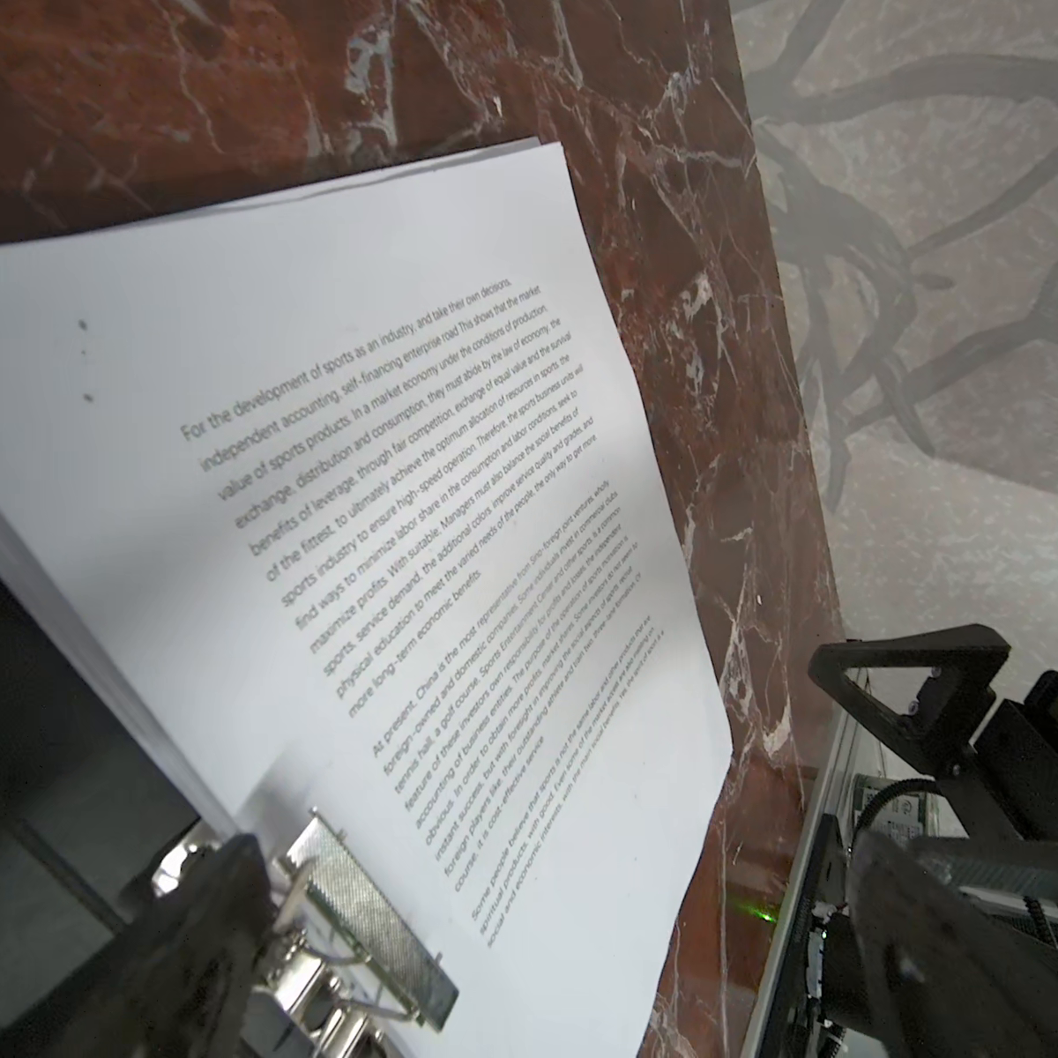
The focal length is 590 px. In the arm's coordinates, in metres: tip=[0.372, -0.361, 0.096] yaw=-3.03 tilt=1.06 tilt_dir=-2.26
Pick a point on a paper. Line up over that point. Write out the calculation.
Paper: pixel (281, 435)
Spot straight below the gripper: (294, 797)
Offset right in the image ≈ -0.012 m
Offset up in the image ≈ 0.080 m
Image right, in the arm's axes = (cos(yaw), sin(yaw)) = (cos(-3.03), sin(-3.03)) = (-0.994, -0.111)
Image up, in the arm's axes = (-sin(yaw), cos(yaw)) = (0.111, -0.994)
Move = offset right × image right + offset up × image up = -0.012 × (-0.994, -0.111) + 0.080 × (0.111, -0.994) = (0.021, -0.078) m
Target = tip + move = (0.372, -0.361) + (0.021, -0.078) = (0.393, -0.439) m
Distance to move = √(0.021² + (-0.078)²) = 0.081 m
Lined up already (within 0.02 m)? 0.081 ≥ 0.02, so no
